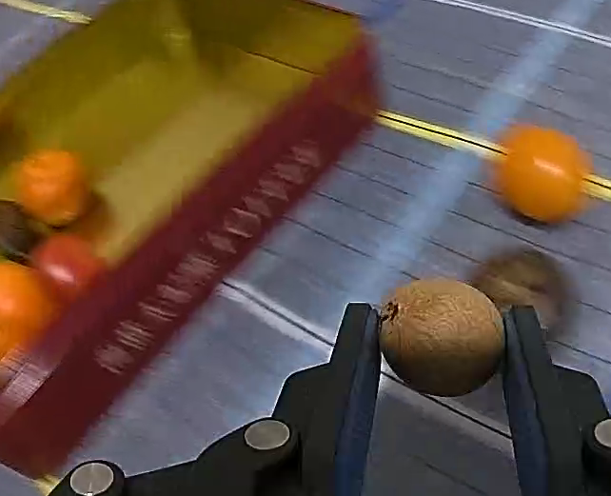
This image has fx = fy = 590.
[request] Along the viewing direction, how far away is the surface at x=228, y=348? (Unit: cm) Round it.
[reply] About 22 centimeters
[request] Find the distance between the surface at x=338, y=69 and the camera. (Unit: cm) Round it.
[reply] About 23 centimeters
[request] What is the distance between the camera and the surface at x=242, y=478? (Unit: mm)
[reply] About 76 millimeters
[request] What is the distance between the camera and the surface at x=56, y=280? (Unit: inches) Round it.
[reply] About 9 inches
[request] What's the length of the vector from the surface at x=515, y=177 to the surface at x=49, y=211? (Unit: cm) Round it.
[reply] About 21 centimeters
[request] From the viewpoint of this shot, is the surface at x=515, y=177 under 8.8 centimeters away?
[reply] Nope
